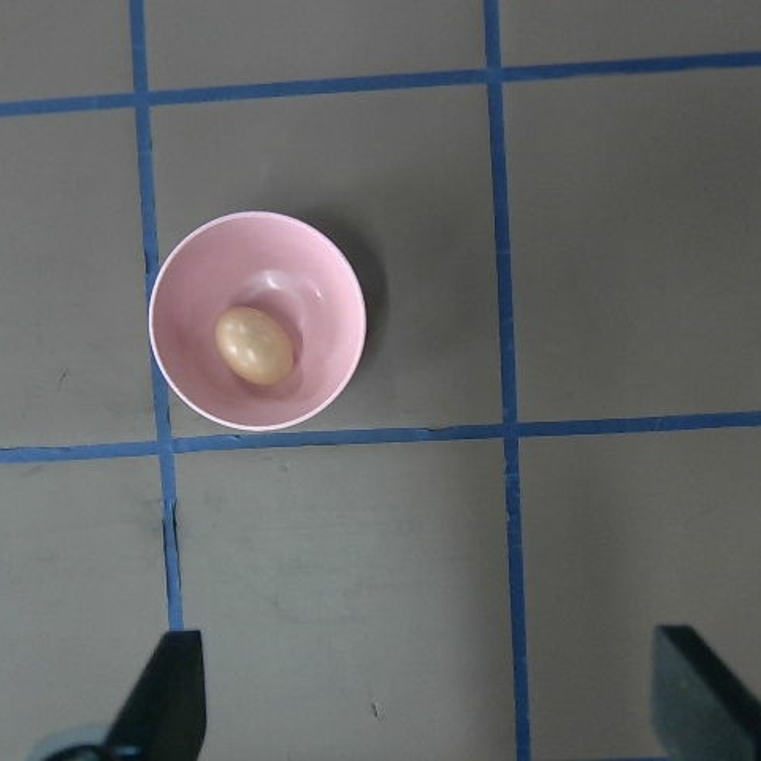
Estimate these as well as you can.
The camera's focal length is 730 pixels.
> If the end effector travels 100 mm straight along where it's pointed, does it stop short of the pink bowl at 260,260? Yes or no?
Yes
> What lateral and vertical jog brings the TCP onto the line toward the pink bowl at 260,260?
Left 82 mm / up 103 mm
